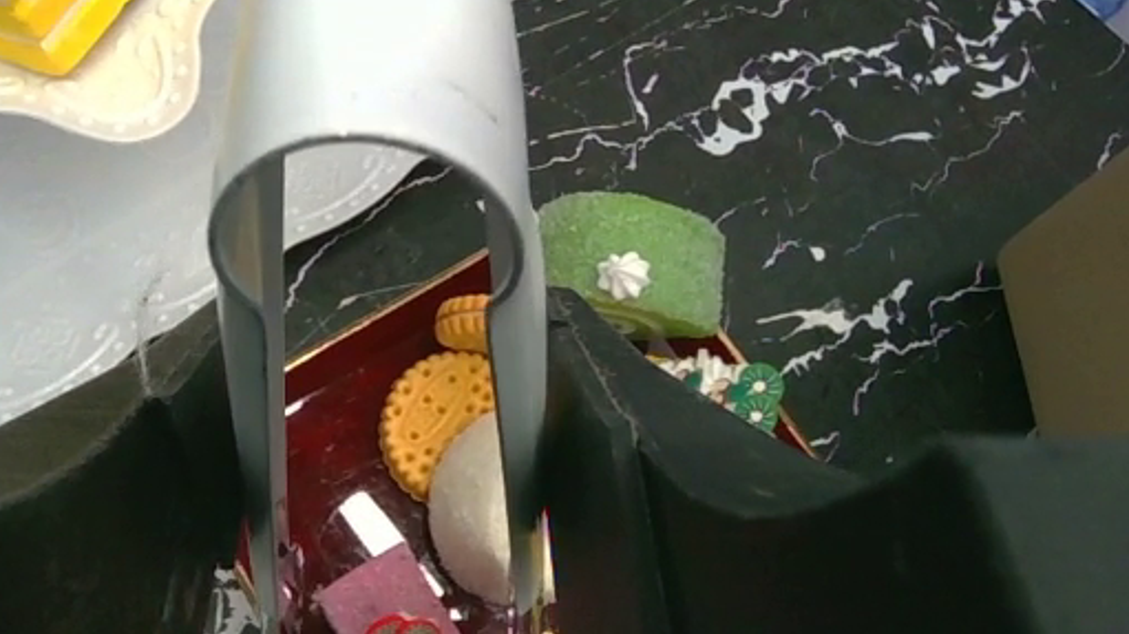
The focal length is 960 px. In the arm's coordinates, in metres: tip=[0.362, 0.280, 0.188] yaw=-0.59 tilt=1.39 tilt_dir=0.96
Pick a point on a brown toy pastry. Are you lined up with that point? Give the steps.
Brown toy pastry: at (440, 394)
Where the gripper would land if lowered straight down: (365, 516)
Offset right in the picture ≈ 0.023 m
Offset up in the picture ≈ 0.034 m
Picture right, in the arm's axes = (cos(yaw), sin(yaw)) = (cos(-0.59), sin(-0.59)) = (0.831, -0.556)
Picture up, in the arm's axes = (-sin(yaw), cos(yaw)) = (0.556, 0.831)
Move = offset right × picture right + offset up × picture up = 0.023 × (0.831, -0.556) + 0.034 × (0.556, 0.831) = (0.038, 0.015) m
Goal = tip + move = (0.362, 0.280) + (0.038, 0.015) = (0.400, 0.295) m
Length of the move = √(0.038² + 0.015²) = 0.041 m
Lined up (within 0.02 m)? 0.041 ≥ 0.02, so no
